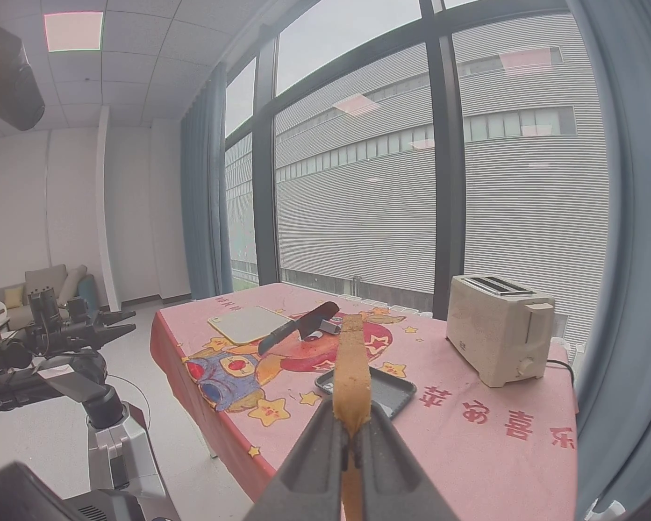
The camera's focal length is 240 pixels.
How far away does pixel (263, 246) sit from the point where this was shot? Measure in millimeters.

2001 mm

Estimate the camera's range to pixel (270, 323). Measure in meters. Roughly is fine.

0.71 m

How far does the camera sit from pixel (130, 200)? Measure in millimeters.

3164 mm

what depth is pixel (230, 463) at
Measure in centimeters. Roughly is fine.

34 cm

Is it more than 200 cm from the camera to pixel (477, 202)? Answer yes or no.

no

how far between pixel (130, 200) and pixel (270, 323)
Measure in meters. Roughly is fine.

3.88 m

